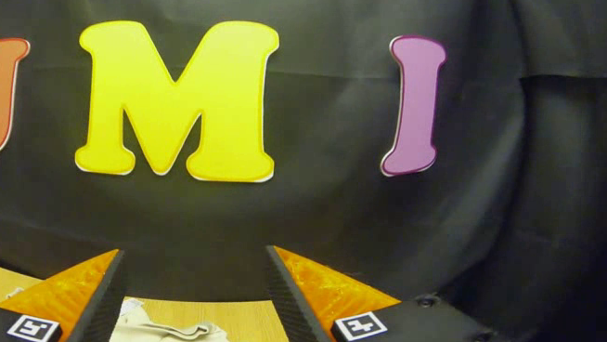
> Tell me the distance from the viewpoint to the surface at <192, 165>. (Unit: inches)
18.9
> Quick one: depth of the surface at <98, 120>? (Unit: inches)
16.1
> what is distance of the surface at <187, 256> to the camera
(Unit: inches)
21.0
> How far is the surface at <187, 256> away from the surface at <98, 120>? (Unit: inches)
13.4
